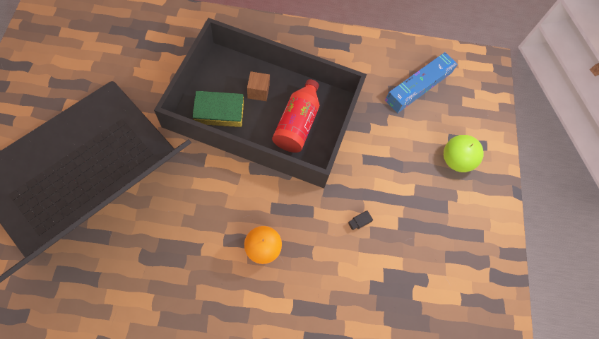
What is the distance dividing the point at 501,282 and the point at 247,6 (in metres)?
1.531

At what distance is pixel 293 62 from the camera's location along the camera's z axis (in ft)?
3.332

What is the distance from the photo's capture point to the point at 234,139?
88.8cm

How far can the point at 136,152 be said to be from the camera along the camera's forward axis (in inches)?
36.47

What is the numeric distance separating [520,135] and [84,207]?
161.7cm

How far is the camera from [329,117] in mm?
1008

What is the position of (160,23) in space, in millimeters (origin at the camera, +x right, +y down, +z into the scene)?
(-337, -354, 1073)

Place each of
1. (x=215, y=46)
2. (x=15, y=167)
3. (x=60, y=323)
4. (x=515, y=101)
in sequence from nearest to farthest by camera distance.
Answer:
(x=60, y=323), (x=15, y=167), (x=215, y=46), (x=515, y=101)

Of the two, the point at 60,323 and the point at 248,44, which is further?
the point at 248,44

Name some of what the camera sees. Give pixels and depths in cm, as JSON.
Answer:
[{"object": "laptop", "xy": [75, 168], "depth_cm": 90.4}, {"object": "bottle", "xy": [297, 118], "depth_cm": 92.4}, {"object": "sponge", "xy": [218, 109], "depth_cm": 95.8}, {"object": "box", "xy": [420, 82], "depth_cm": 102.2}]

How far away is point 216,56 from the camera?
1046 millimetres

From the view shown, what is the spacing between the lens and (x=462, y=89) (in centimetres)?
107.1

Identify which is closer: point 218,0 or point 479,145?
point 479,145

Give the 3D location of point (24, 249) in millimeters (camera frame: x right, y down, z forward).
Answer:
(-520, 152, 835)

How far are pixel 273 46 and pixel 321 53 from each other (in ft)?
0.466

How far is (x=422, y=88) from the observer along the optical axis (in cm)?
101.6

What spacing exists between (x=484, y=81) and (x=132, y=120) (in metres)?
0.833

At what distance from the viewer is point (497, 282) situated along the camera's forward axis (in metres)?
0.897
